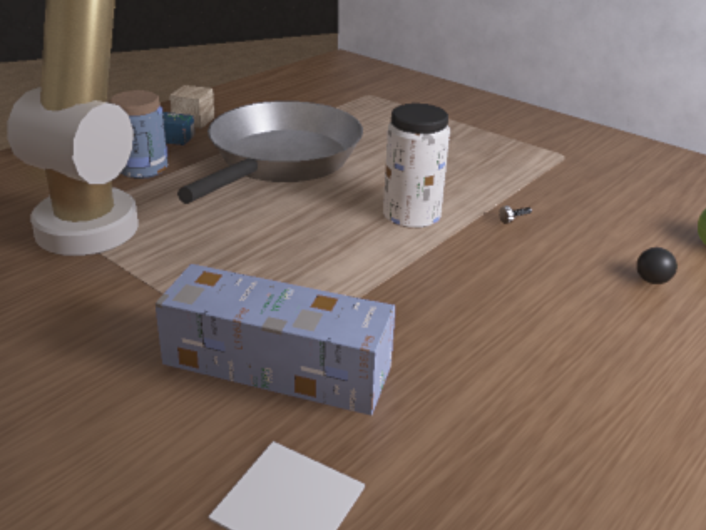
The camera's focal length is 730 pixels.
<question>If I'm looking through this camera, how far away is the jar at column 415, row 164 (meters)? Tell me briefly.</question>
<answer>About 0.912 metres.</answer>
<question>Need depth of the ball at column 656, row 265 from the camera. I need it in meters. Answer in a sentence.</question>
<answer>The camera is 0.854 metres from the ball at column 656, row 265.</answer>
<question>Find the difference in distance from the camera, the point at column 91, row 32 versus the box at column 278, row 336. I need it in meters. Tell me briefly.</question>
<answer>Roughly 0.133 metres.</answer>
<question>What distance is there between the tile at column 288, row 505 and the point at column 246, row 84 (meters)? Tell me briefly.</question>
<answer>Somewhere around 1.007 metres.</answer>
